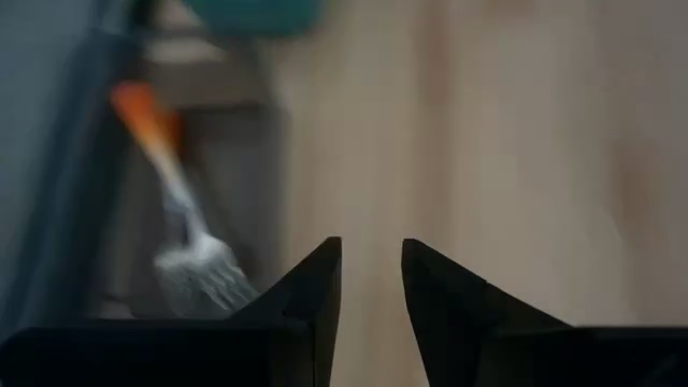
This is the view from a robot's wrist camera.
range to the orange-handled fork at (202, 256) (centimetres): 22.6
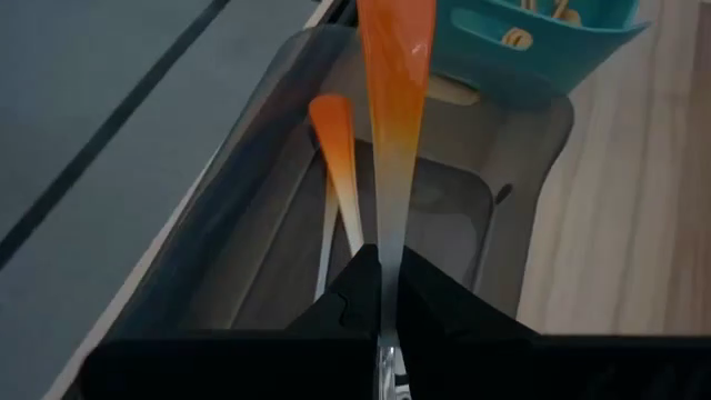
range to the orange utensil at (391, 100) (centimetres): 11.7
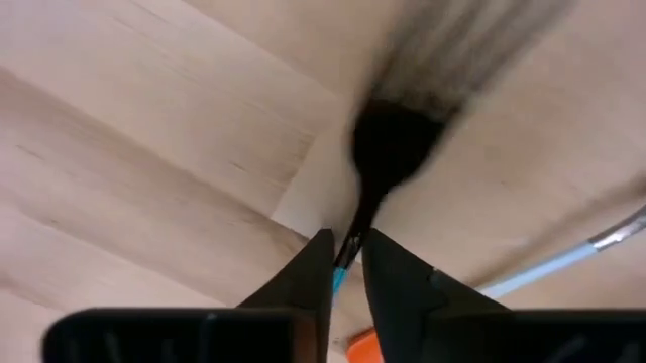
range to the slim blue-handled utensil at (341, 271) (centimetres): 10.4
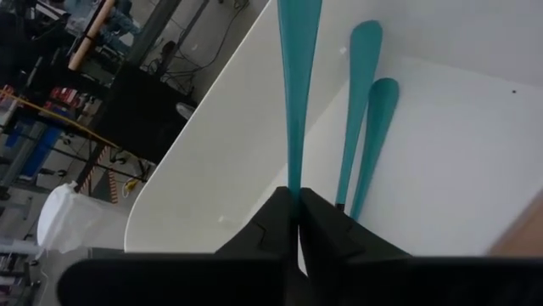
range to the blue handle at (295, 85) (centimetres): 10.1
